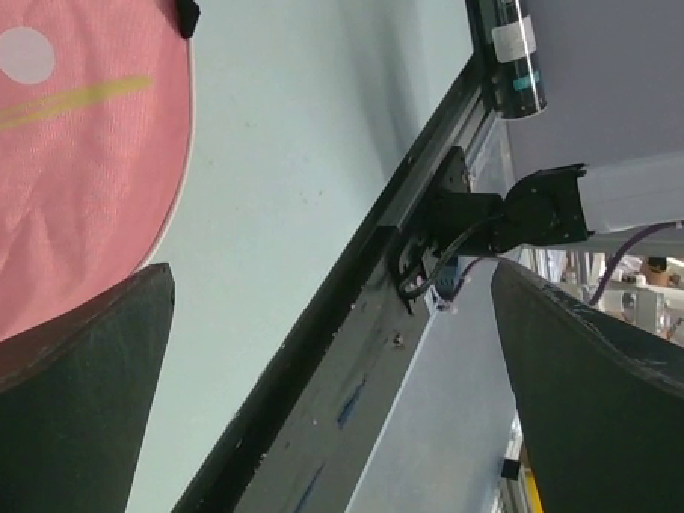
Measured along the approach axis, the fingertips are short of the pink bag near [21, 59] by three inches.
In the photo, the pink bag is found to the left of the gripper.
